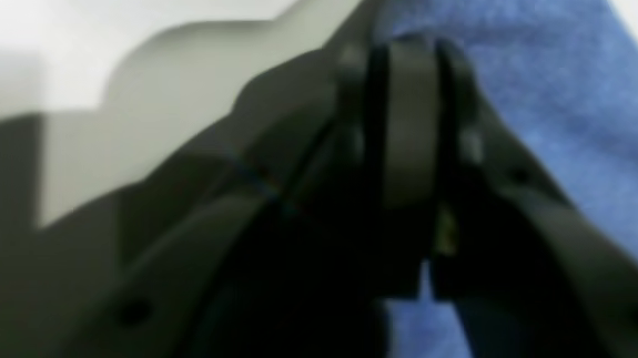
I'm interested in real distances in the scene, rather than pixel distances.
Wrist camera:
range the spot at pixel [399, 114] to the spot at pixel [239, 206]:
3 centimetres
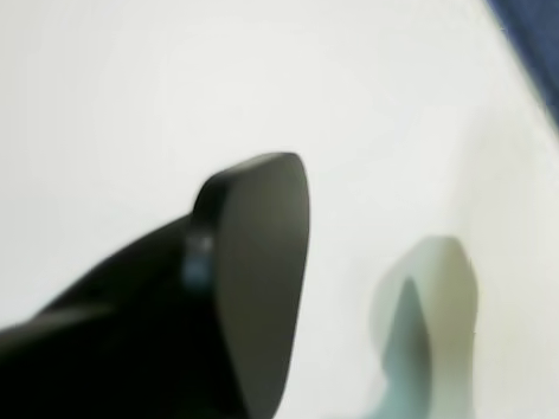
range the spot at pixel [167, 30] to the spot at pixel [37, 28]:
4 centimetres
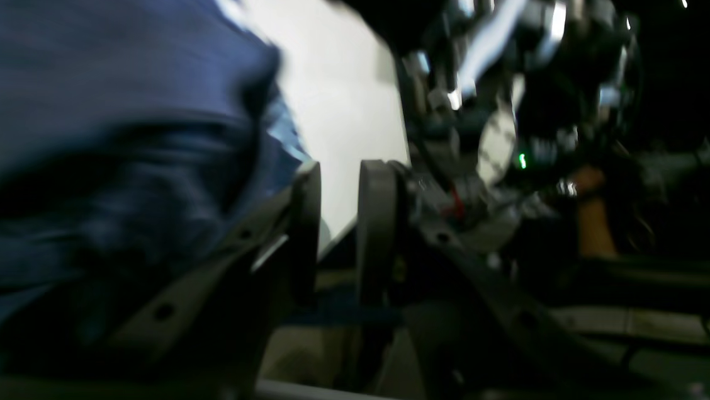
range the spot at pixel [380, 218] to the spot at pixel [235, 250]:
4 centimetres
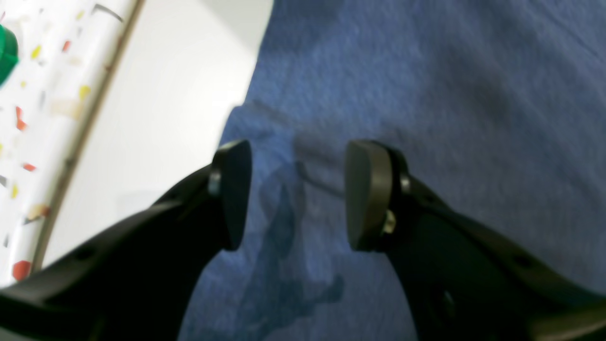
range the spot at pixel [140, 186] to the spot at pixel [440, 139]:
21 centimetres
